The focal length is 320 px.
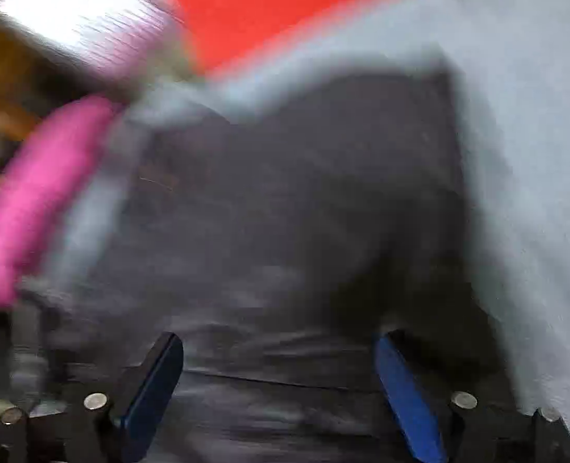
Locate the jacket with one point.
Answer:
[298,206]

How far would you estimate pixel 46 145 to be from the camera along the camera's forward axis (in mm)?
416

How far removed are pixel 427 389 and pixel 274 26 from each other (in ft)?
1.640

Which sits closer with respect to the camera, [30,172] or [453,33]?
[453,33]

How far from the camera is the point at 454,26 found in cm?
20.5

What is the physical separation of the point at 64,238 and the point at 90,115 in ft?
0.763

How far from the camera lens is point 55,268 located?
1.689 ft

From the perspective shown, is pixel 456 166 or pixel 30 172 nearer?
pixel 456 166

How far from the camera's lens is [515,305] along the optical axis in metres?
0.108

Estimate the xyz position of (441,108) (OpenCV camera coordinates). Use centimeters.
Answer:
(10.1, -8.0, 17.8)

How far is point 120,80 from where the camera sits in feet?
2.457

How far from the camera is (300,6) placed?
0.392 meters

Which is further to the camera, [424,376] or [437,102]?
[437,102]

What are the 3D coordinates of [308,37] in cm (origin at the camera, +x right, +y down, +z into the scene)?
(3.0, -23.8, 34.2)

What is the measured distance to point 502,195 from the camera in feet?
0.436

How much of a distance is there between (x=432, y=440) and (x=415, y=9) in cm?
34.9

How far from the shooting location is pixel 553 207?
112 mm

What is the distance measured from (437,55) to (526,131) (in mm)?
105
